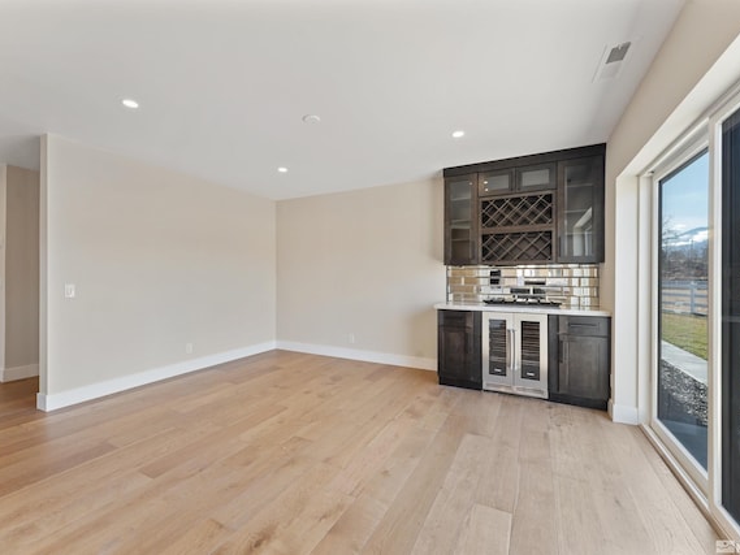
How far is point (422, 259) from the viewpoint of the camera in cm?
461

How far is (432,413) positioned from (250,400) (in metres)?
1.80

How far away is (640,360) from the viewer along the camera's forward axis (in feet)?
9.69

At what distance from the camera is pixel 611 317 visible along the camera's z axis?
315 centimetres

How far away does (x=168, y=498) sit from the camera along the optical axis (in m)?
1.83

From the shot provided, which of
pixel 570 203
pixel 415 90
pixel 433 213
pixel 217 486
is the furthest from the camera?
pixel 433 213

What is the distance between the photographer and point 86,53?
1.85 metres

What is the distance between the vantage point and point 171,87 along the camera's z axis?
2.22 metres

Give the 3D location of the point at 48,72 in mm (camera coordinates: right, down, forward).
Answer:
(-2070, -1321, 2020)

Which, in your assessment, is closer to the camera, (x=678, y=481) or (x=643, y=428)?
(x=678, y=481)

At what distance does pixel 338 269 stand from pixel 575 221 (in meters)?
3.12

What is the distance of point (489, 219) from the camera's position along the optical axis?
13.1 feet

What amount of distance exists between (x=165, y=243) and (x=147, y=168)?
90cm

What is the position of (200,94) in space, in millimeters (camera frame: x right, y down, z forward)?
(-1223, -1319, 2322)

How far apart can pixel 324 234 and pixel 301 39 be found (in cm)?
356

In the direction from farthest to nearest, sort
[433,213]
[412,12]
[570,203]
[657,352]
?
[433,213] > [570,203] > [657,352] > [412,12]

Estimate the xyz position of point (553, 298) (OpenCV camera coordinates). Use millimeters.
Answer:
(2079, 239, 3910)

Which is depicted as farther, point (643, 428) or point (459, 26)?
point (643, 428)

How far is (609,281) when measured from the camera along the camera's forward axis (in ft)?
10.7

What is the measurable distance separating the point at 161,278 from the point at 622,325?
4.87 metres

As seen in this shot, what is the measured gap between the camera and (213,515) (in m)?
1.72

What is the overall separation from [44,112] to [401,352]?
4450mm

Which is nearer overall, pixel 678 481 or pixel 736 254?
pixel 736 254
